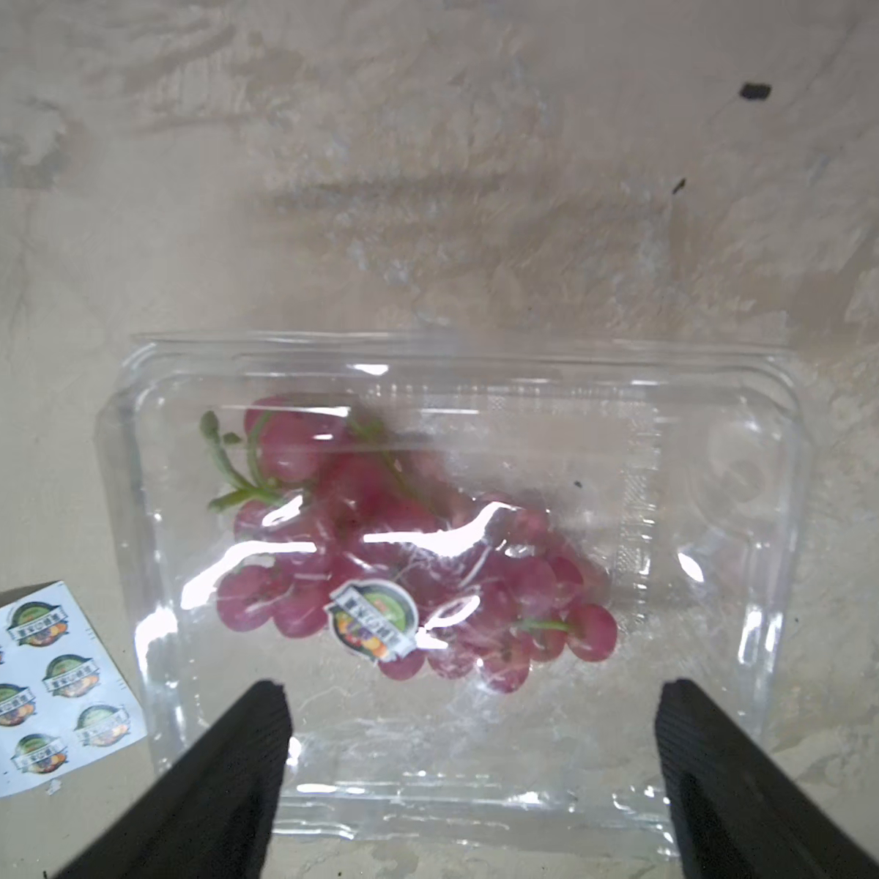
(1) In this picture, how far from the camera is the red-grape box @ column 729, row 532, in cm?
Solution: 18.8 centimetres.
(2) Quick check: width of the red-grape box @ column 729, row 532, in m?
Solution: 0.271 metres.
